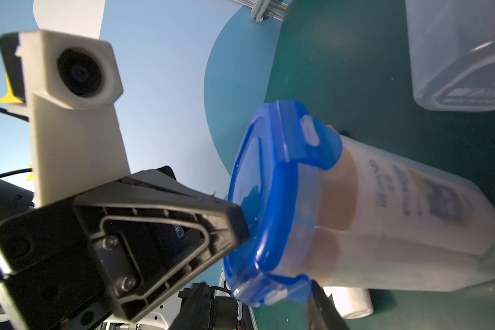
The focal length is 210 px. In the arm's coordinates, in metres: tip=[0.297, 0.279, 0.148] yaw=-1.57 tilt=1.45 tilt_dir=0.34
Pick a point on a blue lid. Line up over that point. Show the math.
Blue lid: at (286, 139)
Going straight down, the gripper lands at: (463, 323)
Error right in the image ≈ 0.055 m, ignoring height (the point only appears left of the landing spot because of the viewpoint)
Error up in the image ≈ 0.035 m
Image right, in the arm's axes = (cos(yaw), sin(yaw)) = (cos(-1.57), sin(-1.57)) = (0.001, -1.000)
Image up, in the arm's axes = (-sin(yaw), cos(yaw)) = (1.000, 0.001)
Move = error right × image right + error up × image up = 0.055 × (0.001, -1.000) + 0.035 × (1.000, 0.001) = (0.035, -0.055) m
Goal = tip + move = (0.297, 0.279) + (0.035, -0.055) = (0.332, 0.224) m
Distance to move = √(0.035² + (-0.055)²) = 0.065 m
Already lined up (within 0.02 m)? 0.065 ≥ 0.02, so no
